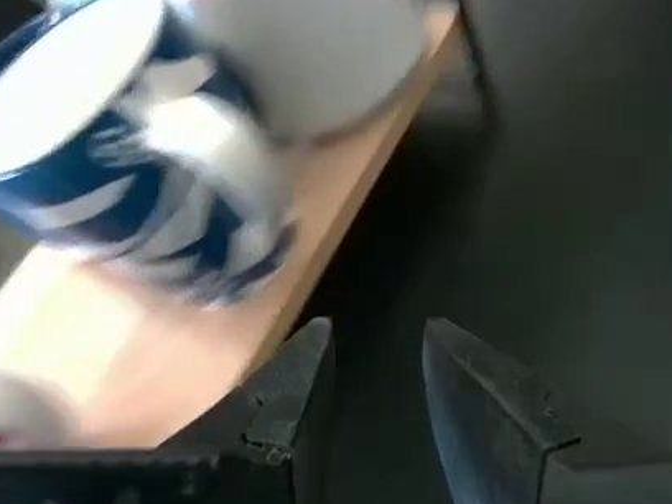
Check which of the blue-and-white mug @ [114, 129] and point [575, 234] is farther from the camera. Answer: point [575, 234]
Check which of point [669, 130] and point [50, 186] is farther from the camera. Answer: point [669, 130]
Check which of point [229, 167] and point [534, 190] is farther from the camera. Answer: point [534, 190]
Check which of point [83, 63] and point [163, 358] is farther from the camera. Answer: point [163, 358]
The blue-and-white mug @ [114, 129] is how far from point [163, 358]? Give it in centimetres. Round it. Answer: 12cm
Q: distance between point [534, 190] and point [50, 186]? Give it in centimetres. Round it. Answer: 20cm
